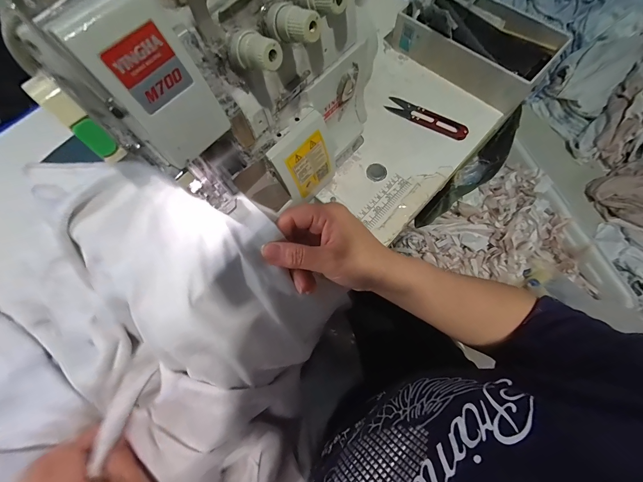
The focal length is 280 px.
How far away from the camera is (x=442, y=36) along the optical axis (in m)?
0.383

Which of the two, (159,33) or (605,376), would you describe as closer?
(159,33)

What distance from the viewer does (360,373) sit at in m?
0.571

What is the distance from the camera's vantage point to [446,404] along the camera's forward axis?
9.98 inches

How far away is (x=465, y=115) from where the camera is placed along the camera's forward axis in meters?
0.406

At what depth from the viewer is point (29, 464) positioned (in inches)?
9.09

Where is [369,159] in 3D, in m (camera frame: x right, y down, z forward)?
(0.065, -0.110, 0.382)

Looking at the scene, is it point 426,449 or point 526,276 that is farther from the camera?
point 526,276

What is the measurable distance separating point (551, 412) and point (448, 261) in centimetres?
53.6

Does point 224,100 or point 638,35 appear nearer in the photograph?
point 224,100

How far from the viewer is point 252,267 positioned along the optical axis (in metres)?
0.238

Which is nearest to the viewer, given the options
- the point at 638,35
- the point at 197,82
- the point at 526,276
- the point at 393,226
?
the point at 197,82

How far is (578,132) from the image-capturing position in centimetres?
126.6

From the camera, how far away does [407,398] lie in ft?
0.931

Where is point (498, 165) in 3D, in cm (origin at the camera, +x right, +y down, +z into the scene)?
(28.2, -12.0, 45.3)

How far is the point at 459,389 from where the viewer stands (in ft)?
0.846

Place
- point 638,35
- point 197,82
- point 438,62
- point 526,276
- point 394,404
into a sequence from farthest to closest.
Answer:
point 638,35
point 526,276
point 438,62
point 394,404
point 197,82

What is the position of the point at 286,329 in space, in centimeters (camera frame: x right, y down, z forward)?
(-3.5, 8.7, 27.7)

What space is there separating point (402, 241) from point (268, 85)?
605mm

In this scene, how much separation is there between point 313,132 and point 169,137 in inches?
5.74

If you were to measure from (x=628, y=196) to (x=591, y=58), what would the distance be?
1.971 feet

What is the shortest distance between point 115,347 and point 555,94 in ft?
5.941
